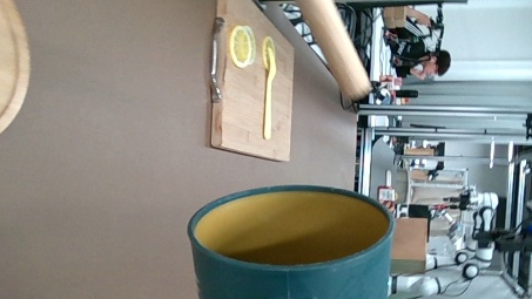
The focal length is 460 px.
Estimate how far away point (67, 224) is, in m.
0.387
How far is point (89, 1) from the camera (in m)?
0.400
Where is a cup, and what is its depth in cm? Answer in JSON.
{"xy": [254, 246], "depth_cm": 21.3}
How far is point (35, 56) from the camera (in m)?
0.347
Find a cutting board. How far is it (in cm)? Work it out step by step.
Pixel: (238, 111)
Endpoints: (250, 154), (256, 6)
Apparent span = √((256 − 250)² + (154 − 6)²) = 148 px
True span ≈ 23.8 cm
Distance from the camera = focal length × true span / apparent span = 460 × 23.8 / 148 = 74.0 cm
